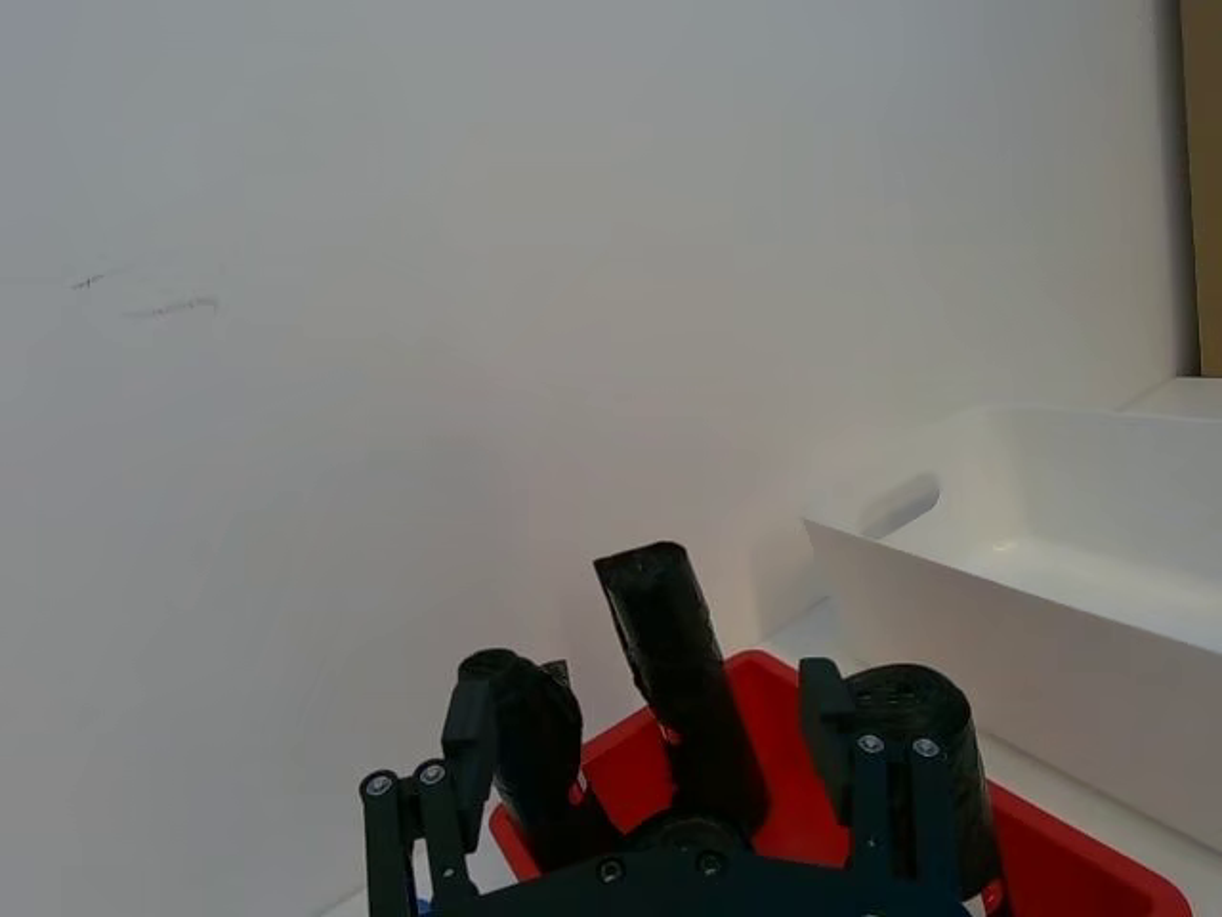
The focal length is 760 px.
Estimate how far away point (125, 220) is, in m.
0.364
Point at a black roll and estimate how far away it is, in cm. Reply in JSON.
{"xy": [652, 587], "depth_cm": 36.1}
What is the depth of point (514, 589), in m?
0.477
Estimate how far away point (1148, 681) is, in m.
0.314
